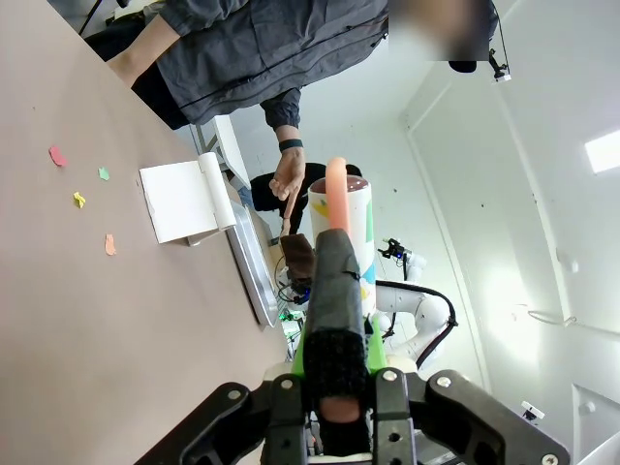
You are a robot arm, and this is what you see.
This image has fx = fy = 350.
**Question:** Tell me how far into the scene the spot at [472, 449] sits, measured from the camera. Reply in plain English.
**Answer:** Seen from the camera, the spot at [472, 449] lies at a depth of 0.081 m.

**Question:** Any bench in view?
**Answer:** Yes.

